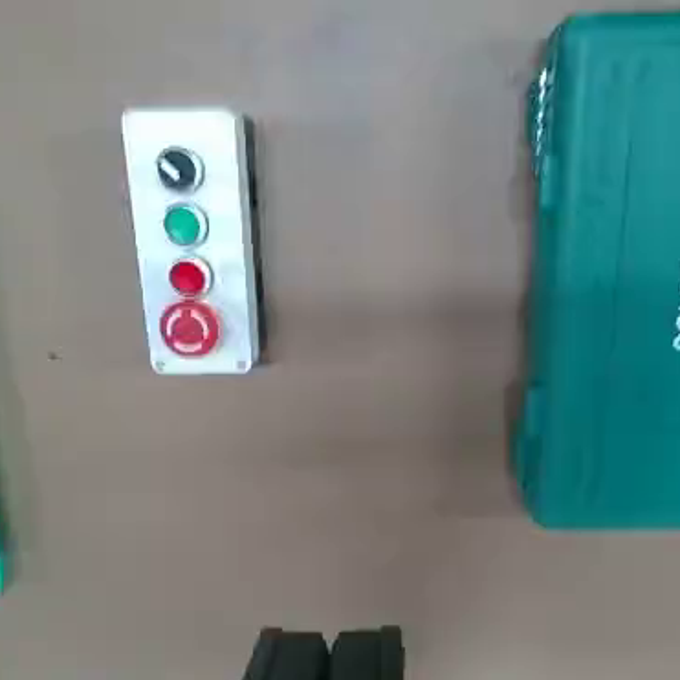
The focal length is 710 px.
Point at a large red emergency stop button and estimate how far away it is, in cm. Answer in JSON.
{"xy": [191, 329], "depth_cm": 47.5}
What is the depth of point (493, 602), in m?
0.643
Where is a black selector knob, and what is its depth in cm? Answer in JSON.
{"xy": [178, 169], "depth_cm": 43.7}
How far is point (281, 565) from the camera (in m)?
0.633
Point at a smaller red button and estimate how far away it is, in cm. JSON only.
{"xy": [191, 277], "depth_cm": 46.3}
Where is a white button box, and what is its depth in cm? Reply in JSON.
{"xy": [164, 242], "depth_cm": 46.2}
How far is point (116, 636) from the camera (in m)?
0.666
